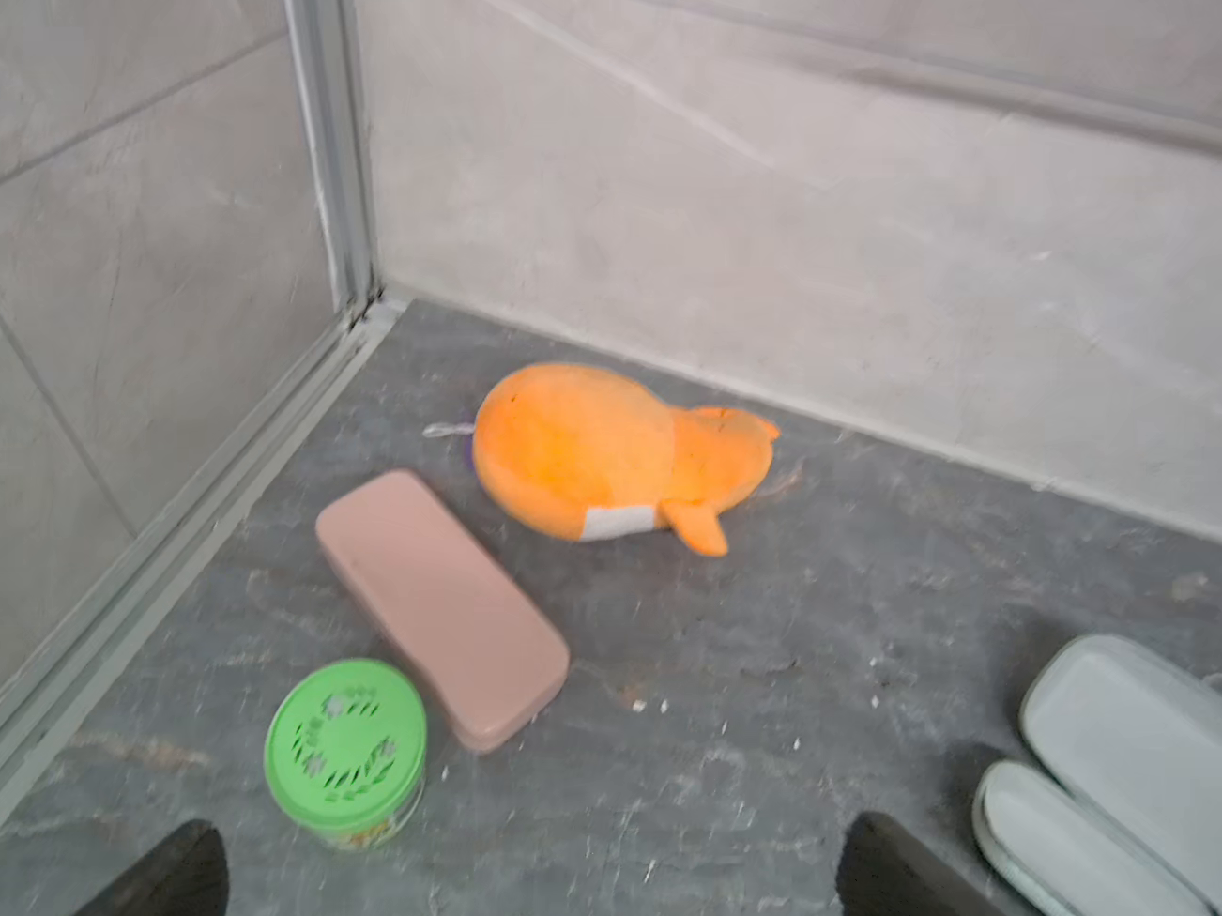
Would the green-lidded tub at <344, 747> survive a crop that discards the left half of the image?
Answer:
No
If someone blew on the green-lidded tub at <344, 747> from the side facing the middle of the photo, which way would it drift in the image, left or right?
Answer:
Left
